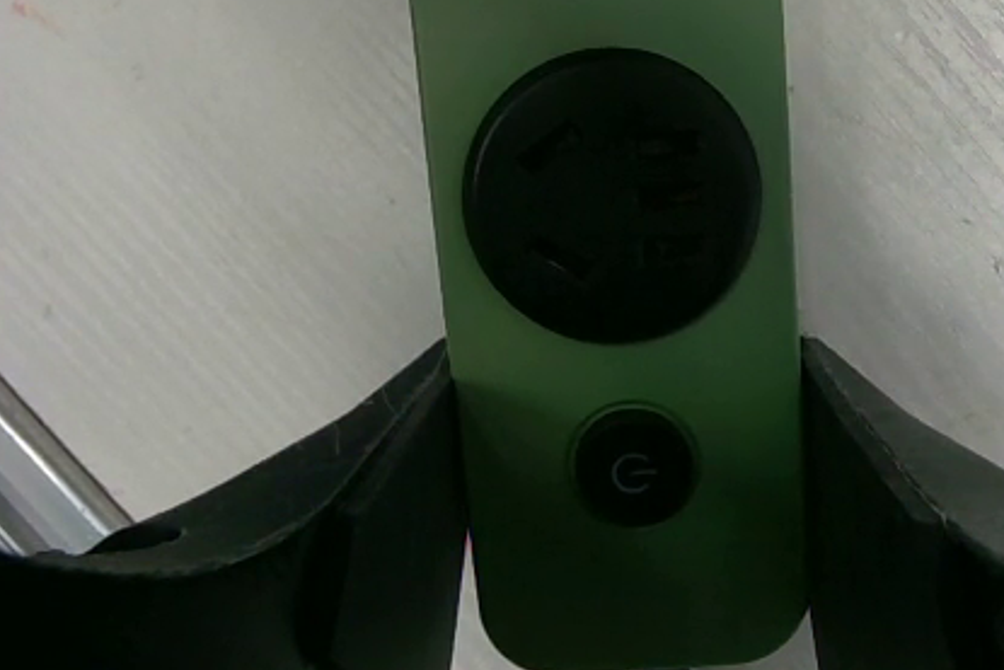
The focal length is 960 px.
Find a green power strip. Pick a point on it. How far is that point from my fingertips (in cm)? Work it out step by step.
Where the fingertips would meet: pixel (634, 362), depth ≈ 14.9 cm
Green power strip: pixel (606, 170), depth ≈ 11.5 cm
Ahead = object depth - fingertip depth = 11.5 - 14.9 = -3.4 cm
Right of the fingertips ≈ -0.3 cm
Down from the fingertips ≈ -2.7 cm
Total distance = sqrt(ahead^2 + right^2 + down^2) = sqrt((-3.4)^2 + (-0.3)^2 + (-2.7)^2) = 4.4 cm
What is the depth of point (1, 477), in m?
0.18
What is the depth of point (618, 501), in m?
0.12
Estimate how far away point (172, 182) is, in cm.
16.4
